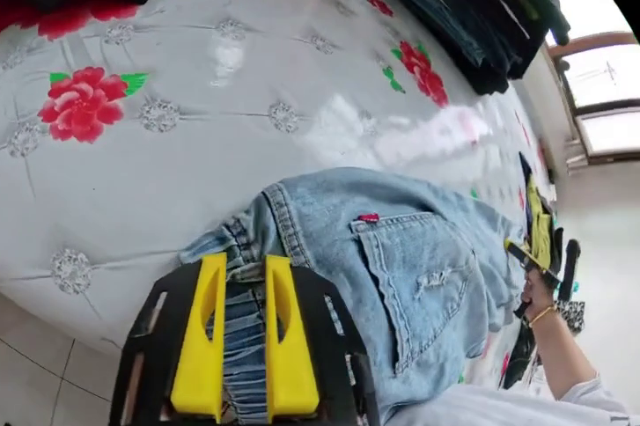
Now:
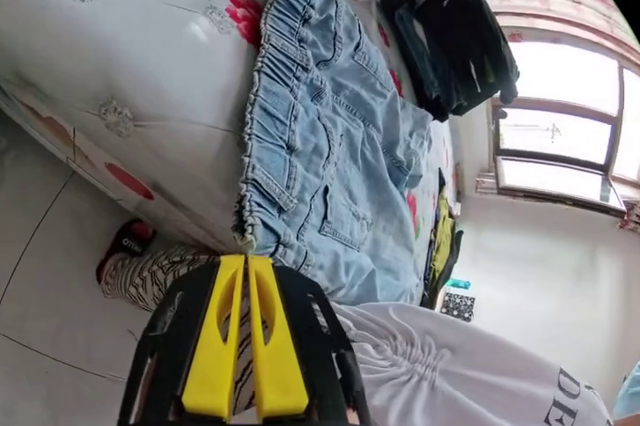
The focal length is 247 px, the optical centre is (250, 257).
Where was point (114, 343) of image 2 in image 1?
hidden
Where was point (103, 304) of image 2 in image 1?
hidden
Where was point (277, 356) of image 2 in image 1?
moved
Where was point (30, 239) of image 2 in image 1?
hidden
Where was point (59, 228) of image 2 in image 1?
hidden
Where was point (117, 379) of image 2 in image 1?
out of view
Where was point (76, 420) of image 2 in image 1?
out of view
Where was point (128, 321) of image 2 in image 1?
hidden
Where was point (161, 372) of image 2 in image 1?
on the gripper
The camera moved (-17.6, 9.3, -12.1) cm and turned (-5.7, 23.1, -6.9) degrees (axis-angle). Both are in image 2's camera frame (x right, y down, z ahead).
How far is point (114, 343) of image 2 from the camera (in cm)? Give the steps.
Same point in image 1: hidden, so can't triangulate
Depth ≈ 90.0 cm
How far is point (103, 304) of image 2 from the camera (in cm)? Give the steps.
Same point in image 1: hidden, so can't triangulate
Depth ≈ 85.6 cm
